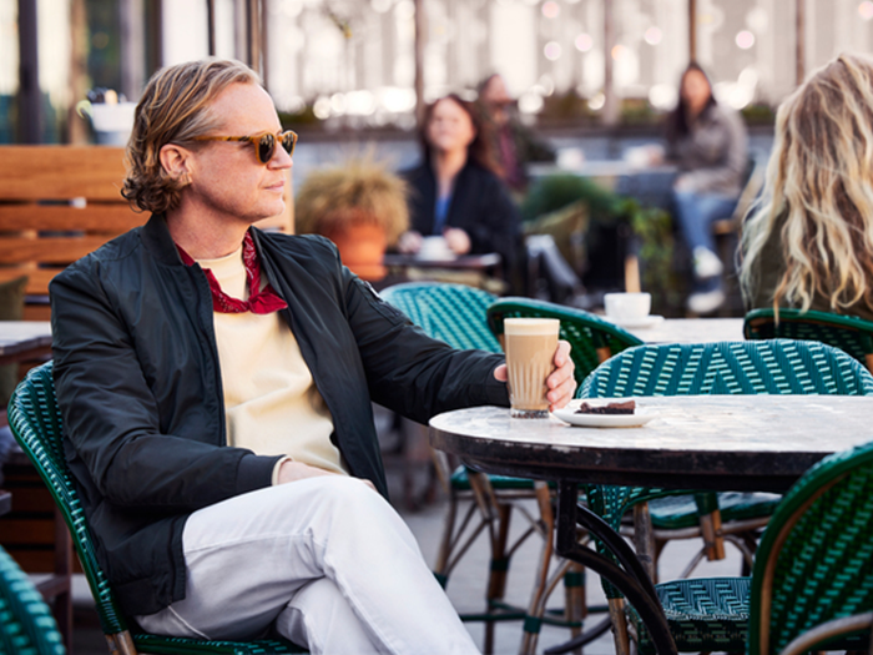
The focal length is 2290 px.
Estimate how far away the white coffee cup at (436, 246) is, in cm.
1100.8
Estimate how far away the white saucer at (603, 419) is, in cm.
293.6
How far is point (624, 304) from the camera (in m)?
5.820
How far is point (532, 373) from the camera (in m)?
3.133
